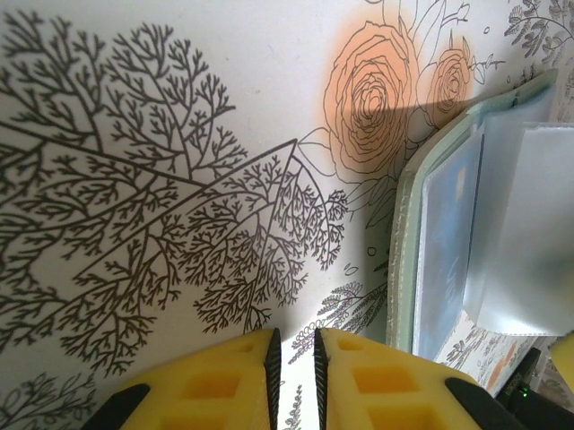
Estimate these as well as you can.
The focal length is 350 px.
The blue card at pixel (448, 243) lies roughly 63 mm from the fingertips.
